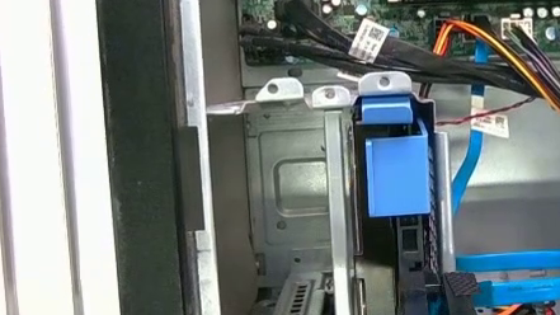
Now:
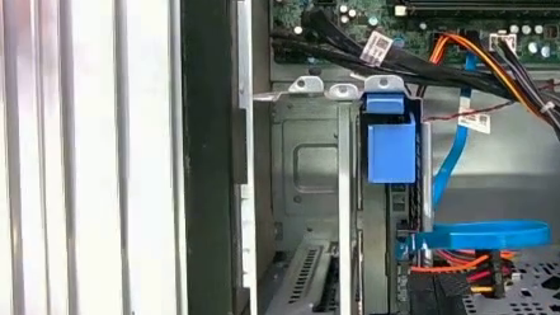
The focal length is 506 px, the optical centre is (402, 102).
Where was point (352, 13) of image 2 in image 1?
[336, 1]
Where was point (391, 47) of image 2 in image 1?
[387, 38]
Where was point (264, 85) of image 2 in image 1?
[234, 93]
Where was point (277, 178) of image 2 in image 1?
[256, 201]
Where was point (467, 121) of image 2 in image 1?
[482, 124]
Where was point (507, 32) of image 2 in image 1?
[520, 16]
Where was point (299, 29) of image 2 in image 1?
[272, 24]
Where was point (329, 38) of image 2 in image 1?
[310, 32]
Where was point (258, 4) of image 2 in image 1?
out of view
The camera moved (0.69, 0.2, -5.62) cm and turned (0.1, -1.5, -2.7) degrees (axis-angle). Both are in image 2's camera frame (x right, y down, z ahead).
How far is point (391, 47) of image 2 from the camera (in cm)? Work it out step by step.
Match in image 1: (387, 38)
Lens distortion: small
Corrected for the turn = (387, 38) rotated by (-0.1, 1.5, 2.7) degrees = (403, 39)
Shift in x = 403 - 391 = 12 px
Pixels from centre = 403 - 402 = 1 px
Depth = (focal length * move right - pixels from centre * move ahead) / shift = (506 * 0.69 - 1 * (-5.62)) / 12 = (349.14 - (-5.62)) / 12 = 354.76 / 12 = 29.6 cm
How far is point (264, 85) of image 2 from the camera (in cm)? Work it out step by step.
Match in image 1: (234, 93)
Lens distortion: small
Corrected for the turn = (234, 93) rotated by (-0.1, 1.5, 2.7) degrees = (249, 86)
Shift in x = 249 - 264 = -15 px
Pixels from centre = 249 - 402 = -153 px
Depth = (focal length * move right - pixels from centre * move ahead) / shift = (506 * 0.69 - (-153) * (-5.62)) / (-15) = (349.14 - 859.86) / (-15) = -510.72 / (-15) = 34.0 cm
